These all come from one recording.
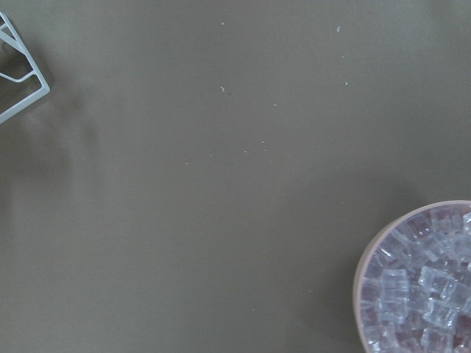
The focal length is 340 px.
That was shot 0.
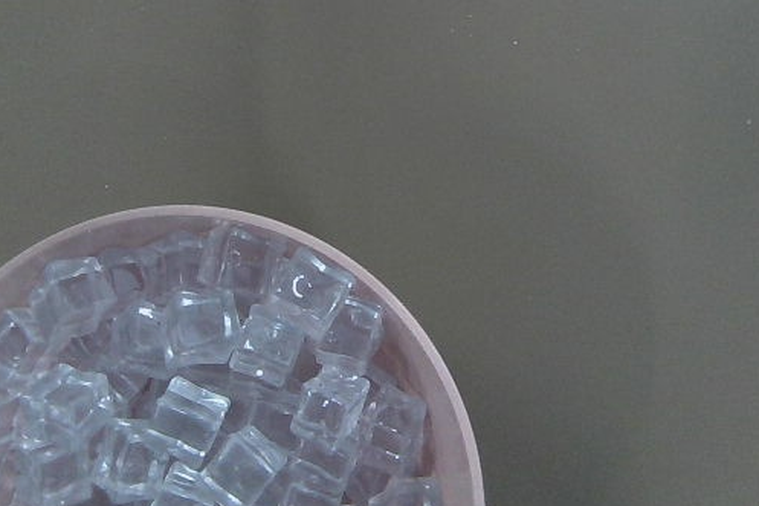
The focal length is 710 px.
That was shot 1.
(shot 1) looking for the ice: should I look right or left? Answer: Left.
